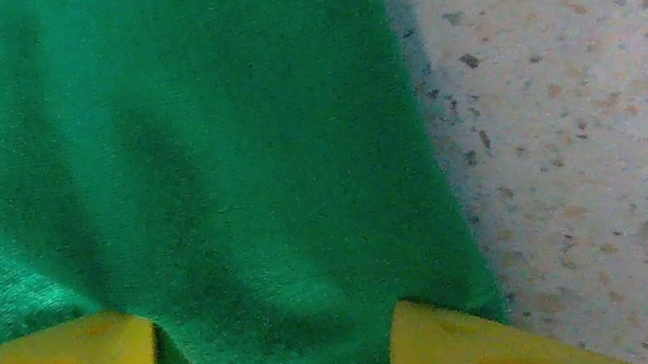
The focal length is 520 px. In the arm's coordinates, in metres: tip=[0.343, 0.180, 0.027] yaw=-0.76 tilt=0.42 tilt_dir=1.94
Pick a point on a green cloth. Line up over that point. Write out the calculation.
Green cloth: pixel (128, 99)
Where the gripper would land: (273, 327)
Gap right in the image: about -0.027 m
Gap up in the image: about 0.041 m
Image right, in the arm's axes = (cos(yaw), sin(yaw)) = (cos(-0.76), sin(-0.76)) = (0.725, -0.689)
Image up, in the arm's axes = (-sin(yaw), cos(yaw)) = (0.689, 0.725)
Move = gap right * image right + gap up * image up = -0.027 * (0.725, -0.689) + 0.041 * (0.689, 0.725) = (0.009, 0.048) m
Goal = tip + move = (0.343, 0.180) + (0.009, 0.048) = (0.352, 0.228) m
Distance to move = sqrt(0.009^2 + 0.048^2) = 0.049 m
Lined up before moving (within 0.02 m)? 0.049 >= 0.02, so no
